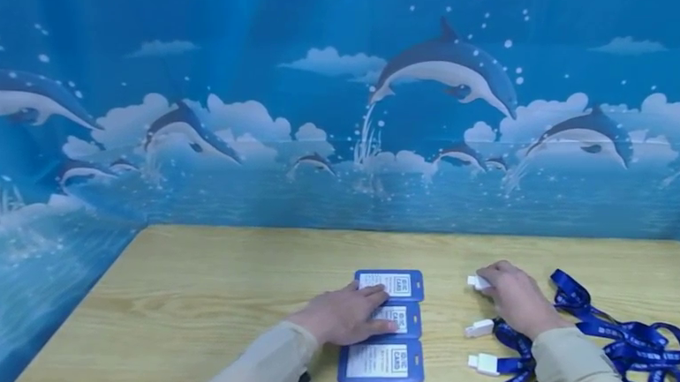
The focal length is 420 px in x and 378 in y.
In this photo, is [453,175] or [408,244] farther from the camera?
[408,244]

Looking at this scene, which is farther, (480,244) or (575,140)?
(480,244)

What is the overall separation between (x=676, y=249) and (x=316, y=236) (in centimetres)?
64.8

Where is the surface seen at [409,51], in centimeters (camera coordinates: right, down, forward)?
(8.5, -19.1, 50.6)

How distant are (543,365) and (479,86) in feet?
1.246

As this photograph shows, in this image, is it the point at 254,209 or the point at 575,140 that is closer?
the point at 575,140

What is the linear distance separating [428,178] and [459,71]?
0.205 meters

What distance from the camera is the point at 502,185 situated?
63.7 cm

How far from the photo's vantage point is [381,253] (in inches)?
28.53

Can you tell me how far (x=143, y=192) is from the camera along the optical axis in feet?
2.512

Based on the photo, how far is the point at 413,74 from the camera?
0.527 meters

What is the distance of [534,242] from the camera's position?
0.724 m

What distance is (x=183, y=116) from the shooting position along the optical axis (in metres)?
0.654

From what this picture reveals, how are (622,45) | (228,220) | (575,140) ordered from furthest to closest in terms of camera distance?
(228,220) → (575,140) → (622,45)

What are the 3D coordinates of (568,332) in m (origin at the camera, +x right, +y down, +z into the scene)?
(0.260, 0.179, 0.449)

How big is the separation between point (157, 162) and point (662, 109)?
0.759 meters

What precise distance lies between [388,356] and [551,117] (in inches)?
16.67

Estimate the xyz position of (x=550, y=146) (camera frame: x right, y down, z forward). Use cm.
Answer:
(30.7, -7.1, 57.6)

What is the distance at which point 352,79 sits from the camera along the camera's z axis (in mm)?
540

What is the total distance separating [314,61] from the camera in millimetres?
534

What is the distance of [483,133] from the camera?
0.576 meters

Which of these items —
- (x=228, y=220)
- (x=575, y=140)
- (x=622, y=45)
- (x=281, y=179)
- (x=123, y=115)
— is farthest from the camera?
(x=228, y=220)

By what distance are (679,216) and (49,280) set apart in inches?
39.55
